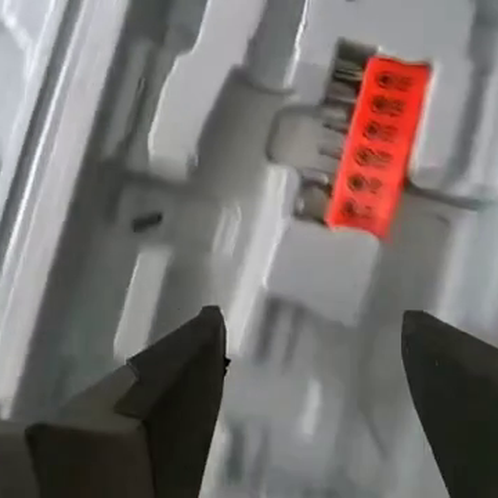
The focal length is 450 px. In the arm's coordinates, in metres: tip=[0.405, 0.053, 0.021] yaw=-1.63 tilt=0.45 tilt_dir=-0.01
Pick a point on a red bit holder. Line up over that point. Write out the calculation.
Red bit holder: at (386, 118)
Spot straight below the gripper: (308, 325)
Gap right in the image ≈ 0.023 m
Gap up in the image ≈ 0.058 m
Image right, in the arm's axes = (cos(yaw), sin(yaw)) = (cos(-1.63), sin(-1.63)) = (-0.059, -0.998)
Image up, in the arm's axes = (-sin(yaw), cos(yaw)) = (0.998, -0.059)
Move = gap right × image right + gap up × image up = 0.023 × (-0.059, -0.998) + 0.058 × (0.998, -0.059) = (0.057, -0.026) m
New position = tip + move = (0.405, 0.053) + (0.057, -0.026) = (0.462, 0.027) m
Length of the move = √(0.057² + (-0.026)²) = 0.063 m
Lined up already (within 0.02 m)? 0.063 ≥ 0.02, so no
